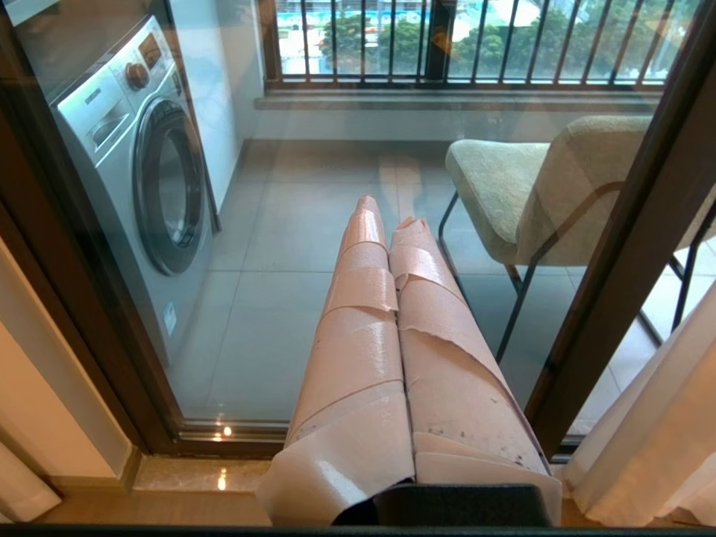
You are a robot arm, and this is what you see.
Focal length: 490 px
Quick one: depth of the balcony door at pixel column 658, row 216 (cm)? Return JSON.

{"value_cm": 68.5}

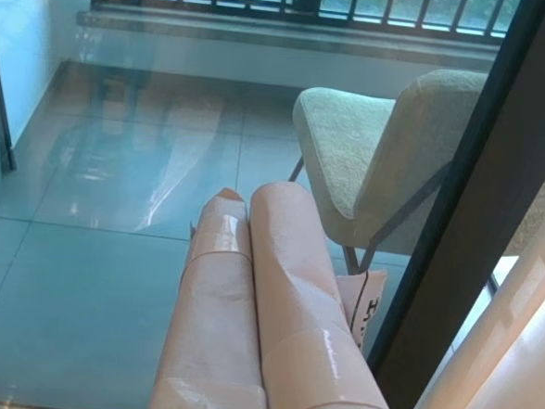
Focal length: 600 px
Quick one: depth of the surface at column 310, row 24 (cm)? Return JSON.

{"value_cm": 65.5}

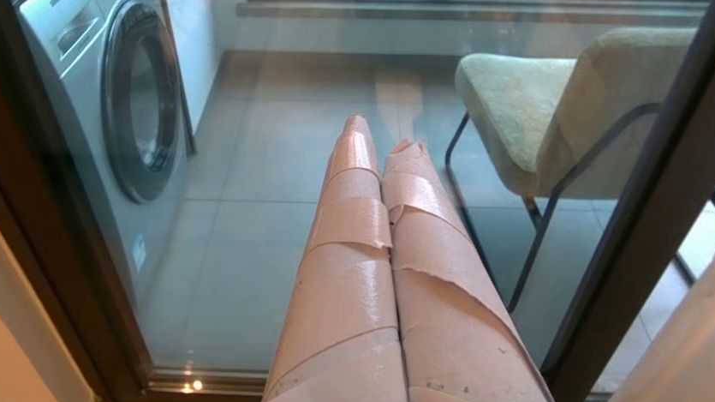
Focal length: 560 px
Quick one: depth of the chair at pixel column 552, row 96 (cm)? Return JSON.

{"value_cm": 76.8}

